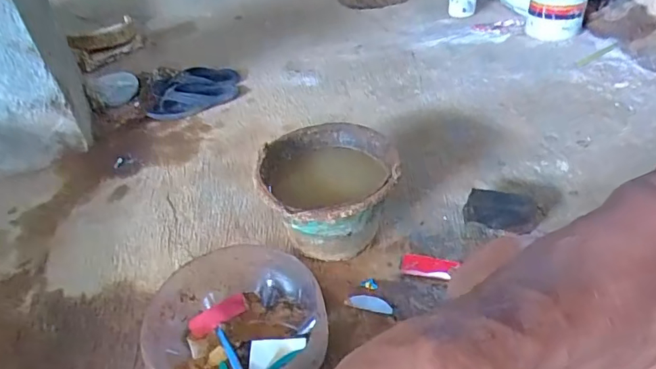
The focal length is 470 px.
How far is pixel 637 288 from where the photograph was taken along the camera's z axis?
232mm

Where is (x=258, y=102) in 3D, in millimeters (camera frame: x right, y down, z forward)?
(-198, -235, 1349)

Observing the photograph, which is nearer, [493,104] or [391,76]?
[493,104]

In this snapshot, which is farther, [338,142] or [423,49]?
[423,49]

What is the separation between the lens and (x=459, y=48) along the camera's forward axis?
1.54 meters

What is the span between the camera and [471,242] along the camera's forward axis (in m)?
0.86

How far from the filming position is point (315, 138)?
2.965 ft

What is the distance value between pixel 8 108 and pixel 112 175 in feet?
0.89

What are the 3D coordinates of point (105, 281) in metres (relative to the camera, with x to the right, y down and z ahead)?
(-0.410, 0.179, 0.868)

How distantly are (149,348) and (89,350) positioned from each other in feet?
0.47

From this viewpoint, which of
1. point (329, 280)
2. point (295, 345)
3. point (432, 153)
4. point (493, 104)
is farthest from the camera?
point (493, 104)

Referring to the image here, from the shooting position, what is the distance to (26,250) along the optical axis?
942 mm

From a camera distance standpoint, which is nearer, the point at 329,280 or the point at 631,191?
the point at 631,191

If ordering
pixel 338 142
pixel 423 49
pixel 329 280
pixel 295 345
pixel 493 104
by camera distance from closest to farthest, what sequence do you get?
pixel 295 345 < pixel 329 280 < pixel 338 142 < pixel 493 104 < pixel 423 49

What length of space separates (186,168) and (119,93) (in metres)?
0.46

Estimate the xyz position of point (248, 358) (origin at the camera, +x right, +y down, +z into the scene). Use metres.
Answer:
(-0.116, 0.253, 0.686)

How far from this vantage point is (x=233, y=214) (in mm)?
982

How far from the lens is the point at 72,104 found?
1137 mm

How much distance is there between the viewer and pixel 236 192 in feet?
3.34

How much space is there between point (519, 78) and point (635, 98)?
0.901 feet

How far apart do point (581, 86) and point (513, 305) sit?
3.908 feet

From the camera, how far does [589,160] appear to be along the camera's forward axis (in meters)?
1.00

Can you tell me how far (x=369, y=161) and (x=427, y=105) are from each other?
1.356 feet
